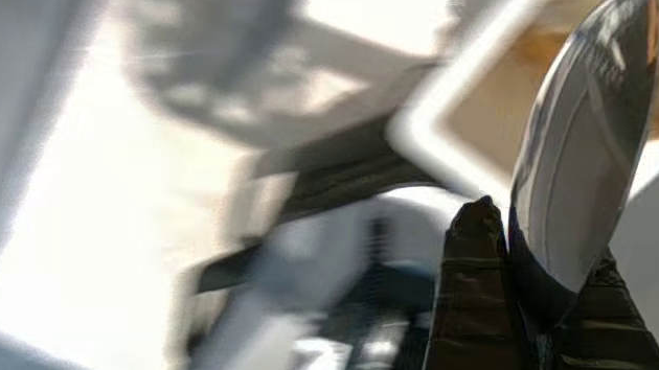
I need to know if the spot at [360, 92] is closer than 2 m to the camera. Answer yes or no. yes
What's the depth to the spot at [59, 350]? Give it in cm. 118 cm
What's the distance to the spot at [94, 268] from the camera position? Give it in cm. 109 cm
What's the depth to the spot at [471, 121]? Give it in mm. 235 mm
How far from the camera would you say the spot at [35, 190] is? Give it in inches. 41 in
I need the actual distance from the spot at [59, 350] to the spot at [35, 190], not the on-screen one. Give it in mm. 302 mm
